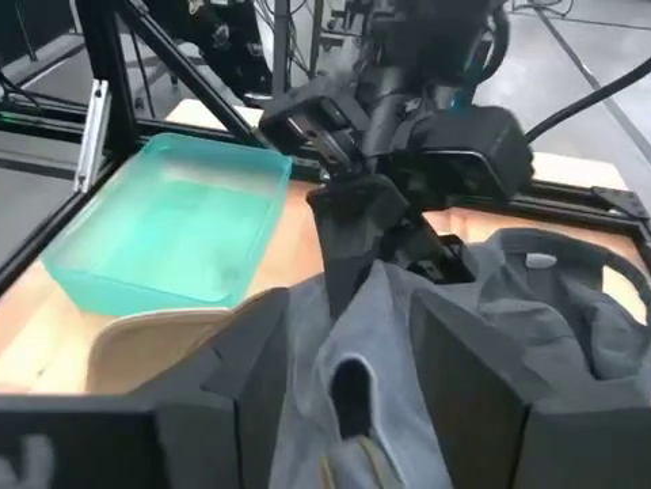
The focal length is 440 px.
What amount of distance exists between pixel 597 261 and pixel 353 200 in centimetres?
33.4

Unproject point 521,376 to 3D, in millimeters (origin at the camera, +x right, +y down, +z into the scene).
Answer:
(29, 20, 66)

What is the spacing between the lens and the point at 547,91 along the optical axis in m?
2.909

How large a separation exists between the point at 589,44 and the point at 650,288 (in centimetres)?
398.3

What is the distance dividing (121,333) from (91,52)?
389mm

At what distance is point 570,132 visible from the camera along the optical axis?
8.615 ft

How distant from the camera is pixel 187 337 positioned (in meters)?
0.363

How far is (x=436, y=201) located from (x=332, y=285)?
8.8 cm

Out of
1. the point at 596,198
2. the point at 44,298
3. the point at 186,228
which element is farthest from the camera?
the point at 596,198

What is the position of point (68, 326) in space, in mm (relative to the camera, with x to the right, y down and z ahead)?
(-253, 81, 420)

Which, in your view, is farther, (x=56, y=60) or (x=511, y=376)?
(x=56, y=60)

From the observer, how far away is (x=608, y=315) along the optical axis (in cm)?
41.5

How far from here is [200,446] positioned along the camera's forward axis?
0.045 meters

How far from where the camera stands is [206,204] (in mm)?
576

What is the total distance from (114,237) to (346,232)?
366 mm

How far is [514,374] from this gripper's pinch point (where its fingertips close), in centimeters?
4.8

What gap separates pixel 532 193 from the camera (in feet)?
2.093

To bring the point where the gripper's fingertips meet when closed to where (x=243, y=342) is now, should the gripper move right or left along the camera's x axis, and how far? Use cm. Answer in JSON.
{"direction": "left", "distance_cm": 2.0}

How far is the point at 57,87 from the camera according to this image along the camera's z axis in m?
2.315

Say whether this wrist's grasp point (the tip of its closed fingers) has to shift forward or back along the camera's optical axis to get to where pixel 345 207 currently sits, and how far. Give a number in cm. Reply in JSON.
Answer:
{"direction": "forward", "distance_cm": 14.9}

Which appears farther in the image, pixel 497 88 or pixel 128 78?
pixel 497 88

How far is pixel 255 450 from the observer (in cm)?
7.1

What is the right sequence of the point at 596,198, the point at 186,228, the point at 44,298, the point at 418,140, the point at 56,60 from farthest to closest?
the point at 56,60, the point at 596,198, the point at 186,228, the point at 44,298, the point at 418,140

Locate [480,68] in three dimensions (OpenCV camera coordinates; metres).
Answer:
(0.100, -0.114, 0.287)

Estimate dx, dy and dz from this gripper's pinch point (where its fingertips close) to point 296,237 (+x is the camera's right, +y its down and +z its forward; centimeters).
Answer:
(-4.3, -2.7, 44.7)

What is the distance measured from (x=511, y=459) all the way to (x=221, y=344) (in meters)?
0.048

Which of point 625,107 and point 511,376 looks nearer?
point 511,376
